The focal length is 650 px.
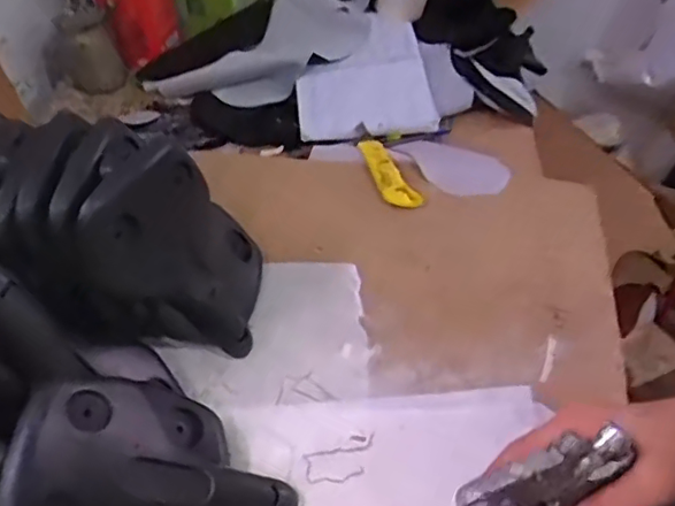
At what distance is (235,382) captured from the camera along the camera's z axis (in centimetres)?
71.8

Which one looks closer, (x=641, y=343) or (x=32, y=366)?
(x=32, y=366)

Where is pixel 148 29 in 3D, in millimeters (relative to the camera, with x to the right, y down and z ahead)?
(-344, -408, 1193)

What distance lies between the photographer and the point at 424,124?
112.2cm

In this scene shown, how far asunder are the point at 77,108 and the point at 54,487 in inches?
33.07

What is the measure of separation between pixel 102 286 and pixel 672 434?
50.7 centimetres

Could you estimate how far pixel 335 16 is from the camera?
121.9 centimetres

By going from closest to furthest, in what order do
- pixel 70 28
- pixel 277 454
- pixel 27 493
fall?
pixel 27 493, pixel 277 454, pixel 70 28

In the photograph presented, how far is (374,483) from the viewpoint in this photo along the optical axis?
63.7cm

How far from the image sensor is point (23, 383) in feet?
1.862

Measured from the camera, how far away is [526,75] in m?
1.221

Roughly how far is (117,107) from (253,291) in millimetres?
600

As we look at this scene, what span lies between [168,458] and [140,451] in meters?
0.026

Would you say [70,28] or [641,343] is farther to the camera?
[641,343]

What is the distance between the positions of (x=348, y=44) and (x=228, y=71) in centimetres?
30.0

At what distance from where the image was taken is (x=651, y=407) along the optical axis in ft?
1.199

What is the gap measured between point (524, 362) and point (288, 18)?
34.98 inches

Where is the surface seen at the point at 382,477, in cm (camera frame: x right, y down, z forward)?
(4.4, 22.0, 63.9)

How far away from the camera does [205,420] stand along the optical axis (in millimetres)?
656

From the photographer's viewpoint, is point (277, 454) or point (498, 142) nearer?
point (277, 454)

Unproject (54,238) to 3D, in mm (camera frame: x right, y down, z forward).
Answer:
(-260, -13, 602)

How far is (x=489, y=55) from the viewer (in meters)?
1.098

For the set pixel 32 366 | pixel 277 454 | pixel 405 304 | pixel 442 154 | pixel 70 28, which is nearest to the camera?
pixel 32 366
